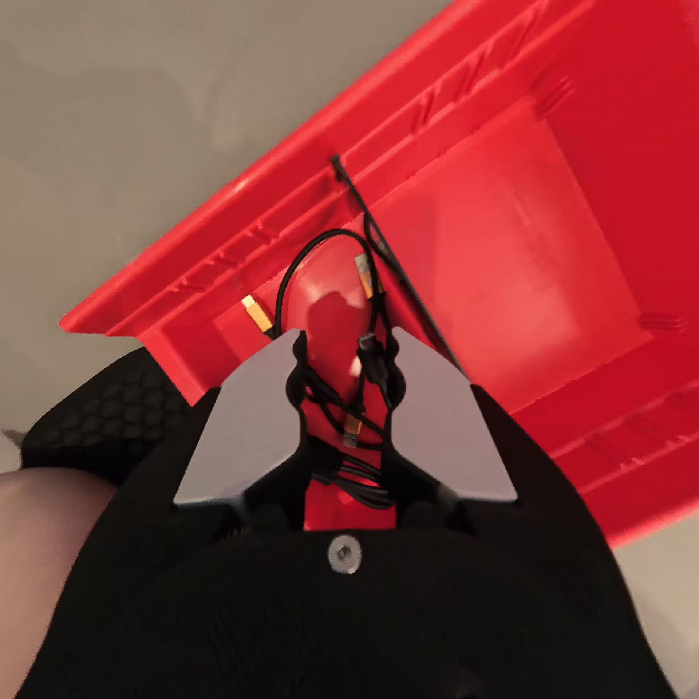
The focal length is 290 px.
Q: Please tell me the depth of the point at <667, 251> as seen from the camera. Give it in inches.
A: 6.5 in
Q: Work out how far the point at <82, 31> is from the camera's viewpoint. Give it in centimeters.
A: 19.3 cm
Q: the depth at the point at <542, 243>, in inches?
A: 7.8 in
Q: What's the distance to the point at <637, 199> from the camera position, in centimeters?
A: 16.3 cm
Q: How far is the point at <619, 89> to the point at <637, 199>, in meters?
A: 0.056 m
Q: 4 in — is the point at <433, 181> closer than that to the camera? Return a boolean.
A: false
